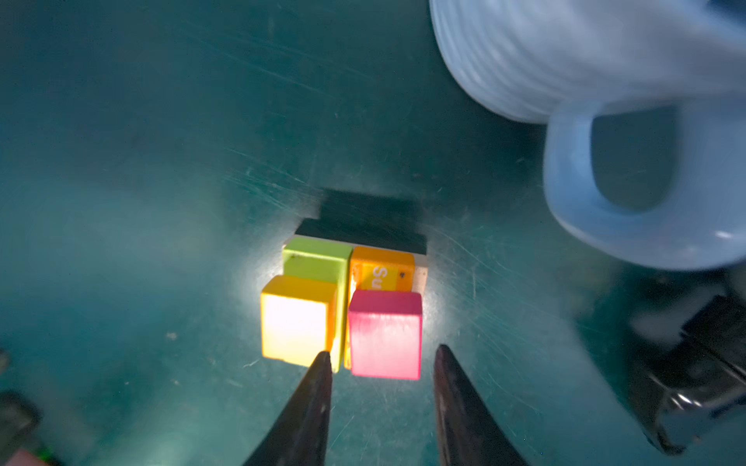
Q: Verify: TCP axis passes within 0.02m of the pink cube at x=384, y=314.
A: Yes.
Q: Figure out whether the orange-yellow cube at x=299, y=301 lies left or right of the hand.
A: Left.
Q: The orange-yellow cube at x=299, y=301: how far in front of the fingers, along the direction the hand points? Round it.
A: 0.02m.
